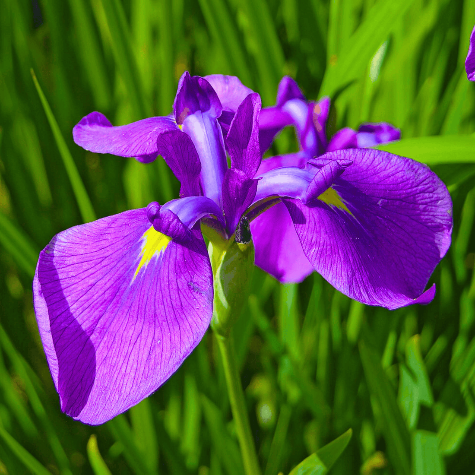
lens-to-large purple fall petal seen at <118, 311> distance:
22.6 centimetres.
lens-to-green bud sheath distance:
24.1 centimetres.
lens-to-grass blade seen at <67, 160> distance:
31.7 centimetres.
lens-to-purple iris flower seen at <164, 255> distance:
23.6 centimetres.
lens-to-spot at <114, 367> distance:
22.1 centimetres.
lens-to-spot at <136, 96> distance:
34.5 centimetres.
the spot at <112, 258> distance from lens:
23.5 centimetres.
